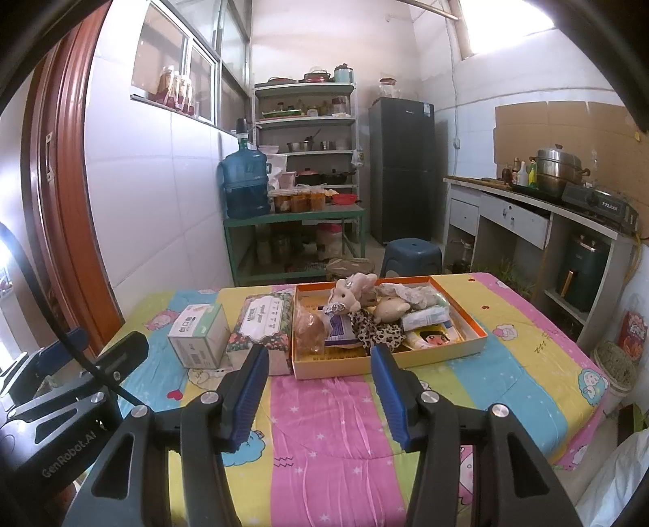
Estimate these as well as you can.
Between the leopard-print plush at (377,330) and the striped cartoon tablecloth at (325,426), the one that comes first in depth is the striped cartoon tablecloth.
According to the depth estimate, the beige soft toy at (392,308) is 36.7 centimeters from the camera.
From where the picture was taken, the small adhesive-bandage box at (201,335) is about 31.2 centimeters away.
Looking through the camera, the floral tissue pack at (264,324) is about 34.1 centimeters away.
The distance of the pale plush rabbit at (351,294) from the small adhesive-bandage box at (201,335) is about 22.7 centimeters.
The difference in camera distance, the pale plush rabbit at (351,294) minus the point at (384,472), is 18.0 centimeters.
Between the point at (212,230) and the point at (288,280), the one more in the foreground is the point at (212,230).
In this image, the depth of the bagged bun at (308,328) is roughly 35.5 centimeters.
